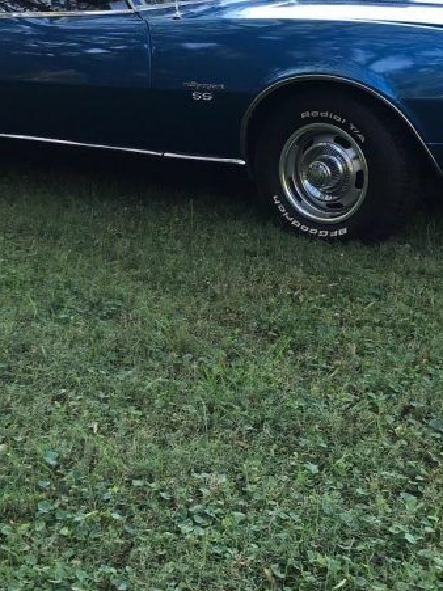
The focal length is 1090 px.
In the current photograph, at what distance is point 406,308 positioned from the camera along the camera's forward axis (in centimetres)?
445

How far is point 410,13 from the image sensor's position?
5025 mm

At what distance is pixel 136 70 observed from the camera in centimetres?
535

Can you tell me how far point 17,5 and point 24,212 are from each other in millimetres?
1128

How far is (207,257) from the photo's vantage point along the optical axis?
199 inches

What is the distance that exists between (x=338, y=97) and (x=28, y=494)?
8.42 ft

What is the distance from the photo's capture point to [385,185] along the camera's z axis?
4.93 m

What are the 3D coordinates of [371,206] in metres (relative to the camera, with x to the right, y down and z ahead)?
(0.69, -0.41, 5.02)

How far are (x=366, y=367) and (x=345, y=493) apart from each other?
85 cm

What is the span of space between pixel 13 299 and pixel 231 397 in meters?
1.28

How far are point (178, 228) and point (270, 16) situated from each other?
3.75 feet

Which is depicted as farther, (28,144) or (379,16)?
(28,144)

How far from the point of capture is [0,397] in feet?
12.1

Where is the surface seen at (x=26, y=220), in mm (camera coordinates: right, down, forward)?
(-1012, -389, 5640)

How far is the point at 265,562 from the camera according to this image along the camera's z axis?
2.87 metres

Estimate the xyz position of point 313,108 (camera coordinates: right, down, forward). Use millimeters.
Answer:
(427, -866, 5013)

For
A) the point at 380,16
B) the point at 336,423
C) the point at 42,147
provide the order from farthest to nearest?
the point at 42,147
the point at 380,16
the point at 336,423

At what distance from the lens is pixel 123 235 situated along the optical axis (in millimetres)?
5395

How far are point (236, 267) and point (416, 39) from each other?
4.19 feet

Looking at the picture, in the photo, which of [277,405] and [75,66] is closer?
[277,405]

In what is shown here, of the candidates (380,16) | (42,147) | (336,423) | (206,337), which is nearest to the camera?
(336,423)

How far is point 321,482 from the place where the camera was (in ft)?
10.6

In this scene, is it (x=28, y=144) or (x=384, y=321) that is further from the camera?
(x=28, y=144)
